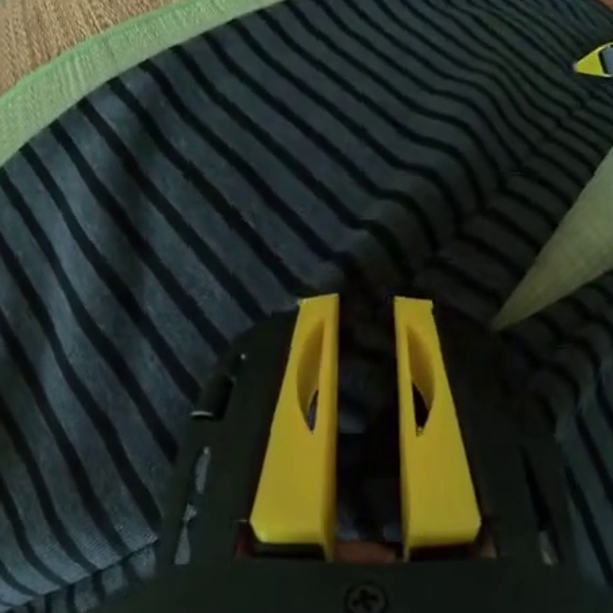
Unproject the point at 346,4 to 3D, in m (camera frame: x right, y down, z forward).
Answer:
(0.025, -0.277, 0.285)

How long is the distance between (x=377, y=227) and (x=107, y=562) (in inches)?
9.47

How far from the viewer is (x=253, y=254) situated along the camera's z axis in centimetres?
21.8

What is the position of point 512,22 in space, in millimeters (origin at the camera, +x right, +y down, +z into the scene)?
(205, -309, 299)

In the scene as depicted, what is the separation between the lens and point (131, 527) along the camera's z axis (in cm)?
16.8

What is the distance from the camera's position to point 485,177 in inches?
9.27

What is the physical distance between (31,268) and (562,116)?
427mm

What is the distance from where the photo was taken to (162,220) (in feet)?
0.729

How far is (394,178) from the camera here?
232 millimetres

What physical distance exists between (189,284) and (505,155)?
0.235 m

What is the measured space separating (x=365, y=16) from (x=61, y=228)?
11.79 inches

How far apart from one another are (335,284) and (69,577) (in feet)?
0.733

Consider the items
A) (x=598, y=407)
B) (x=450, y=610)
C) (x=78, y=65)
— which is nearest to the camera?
(x=450, y=610)

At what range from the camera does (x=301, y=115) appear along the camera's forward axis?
24.8 cm

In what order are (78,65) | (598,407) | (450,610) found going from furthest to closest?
(78,65) → (598,407) → (450,610)

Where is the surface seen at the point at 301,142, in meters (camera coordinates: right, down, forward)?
(-0.006, -0.109, 0.241)

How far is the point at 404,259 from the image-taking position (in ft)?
0.702

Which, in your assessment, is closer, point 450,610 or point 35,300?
point 450,610

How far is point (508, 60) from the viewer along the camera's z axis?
277 millimetres

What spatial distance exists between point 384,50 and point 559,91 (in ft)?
0.566

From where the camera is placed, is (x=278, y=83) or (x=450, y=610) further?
(x=278, y=83)

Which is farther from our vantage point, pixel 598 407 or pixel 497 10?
pixel 497 10

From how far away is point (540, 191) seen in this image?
23.6cm
